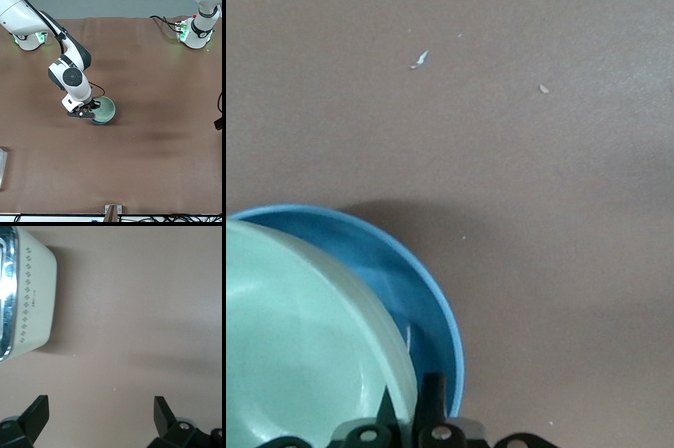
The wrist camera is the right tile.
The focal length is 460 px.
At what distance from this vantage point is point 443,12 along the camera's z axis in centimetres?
20.7

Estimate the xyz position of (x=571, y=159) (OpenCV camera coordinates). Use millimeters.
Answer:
(57, -30, 215)

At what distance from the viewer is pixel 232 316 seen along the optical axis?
0.545ft

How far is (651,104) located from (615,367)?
128mm

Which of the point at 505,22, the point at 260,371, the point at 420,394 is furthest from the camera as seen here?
the point at 505,22

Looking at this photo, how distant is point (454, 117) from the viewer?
0.214m

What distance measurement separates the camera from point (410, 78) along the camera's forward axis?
0.695 feet

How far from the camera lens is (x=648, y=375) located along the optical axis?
22.8cm

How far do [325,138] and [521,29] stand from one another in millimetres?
104

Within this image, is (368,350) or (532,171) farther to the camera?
(532,171)

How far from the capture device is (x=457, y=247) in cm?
22.3

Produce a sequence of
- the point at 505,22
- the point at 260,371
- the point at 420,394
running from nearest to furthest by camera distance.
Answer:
the point at 420,394 → the point at 260,371 → the point at 505,22

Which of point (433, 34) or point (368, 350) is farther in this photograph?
point (433, 34)

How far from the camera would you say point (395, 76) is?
212 millimetres

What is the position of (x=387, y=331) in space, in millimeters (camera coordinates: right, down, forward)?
(-18, 31, 133)

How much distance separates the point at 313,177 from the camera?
0.220 meters

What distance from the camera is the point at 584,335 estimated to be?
0.227 metres

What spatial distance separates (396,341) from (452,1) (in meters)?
0.153

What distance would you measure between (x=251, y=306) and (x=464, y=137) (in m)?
0.117

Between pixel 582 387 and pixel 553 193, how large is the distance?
0.100 m

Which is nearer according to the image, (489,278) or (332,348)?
(332,348)

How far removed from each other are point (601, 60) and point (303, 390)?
7.40 inches

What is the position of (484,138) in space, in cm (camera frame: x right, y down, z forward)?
(1.6, -4.0, 21.5)
